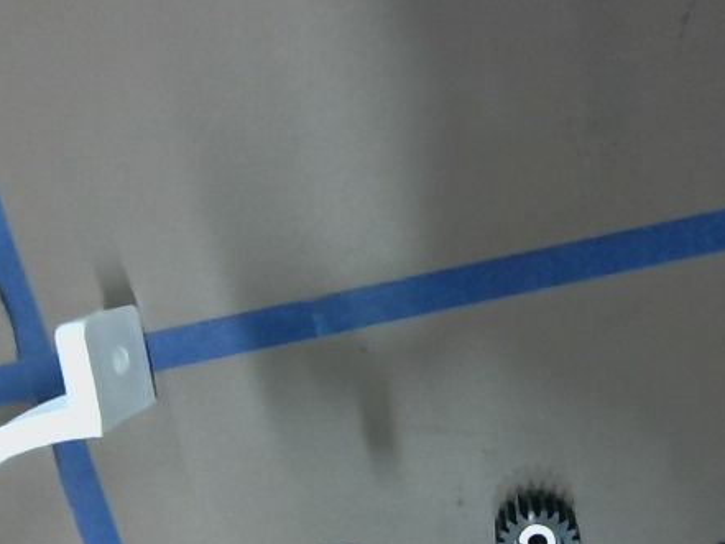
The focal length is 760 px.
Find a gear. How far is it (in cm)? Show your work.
Location: (535, 530)
Edge pixels: (495, 536), (579, 536)
Span in the image = 579 - 495 = 84 px
Real span ≈ 2.2 cm
Distance = focal length * real span / span in the image = 760 * 2.2 / 84 = 19.9 cm
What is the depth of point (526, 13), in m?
0.174
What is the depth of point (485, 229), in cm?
18.4
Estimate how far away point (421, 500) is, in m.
0.200
